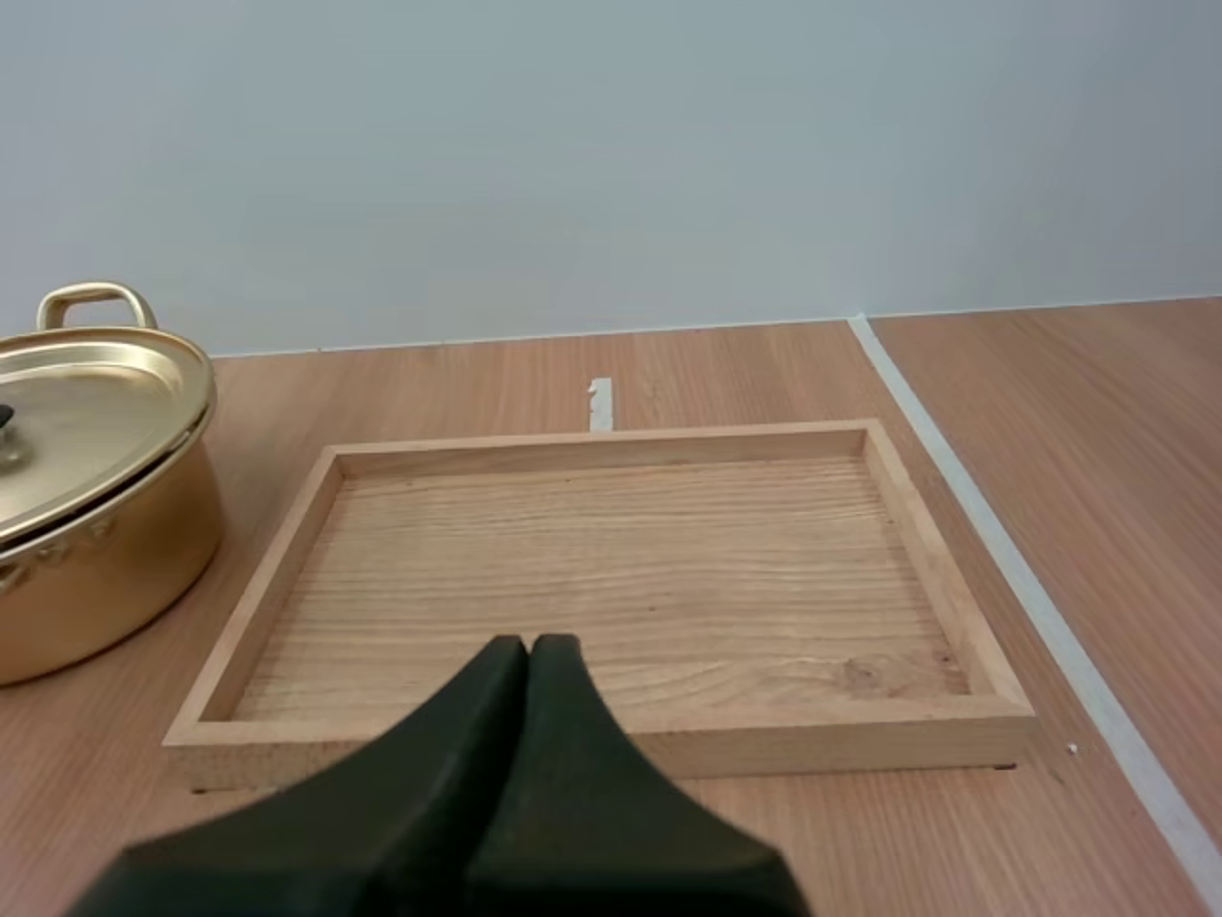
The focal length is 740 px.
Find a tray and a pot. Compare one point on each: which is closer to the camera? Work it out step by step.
Tray: pixel (757, 583), depth ≈ 28.3 cm
Pot: pixel (107, 486), depth ≈ 25.2 cm
Compare the depths: 25.2 < 28.3
Answer: pot
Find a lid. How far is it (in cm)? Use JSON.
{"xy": [100, 400], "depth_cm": 30.1}
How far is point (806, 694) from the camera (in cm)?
24.2
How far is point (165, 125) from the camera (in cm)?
39.5
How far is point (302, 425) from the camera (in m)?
0.413
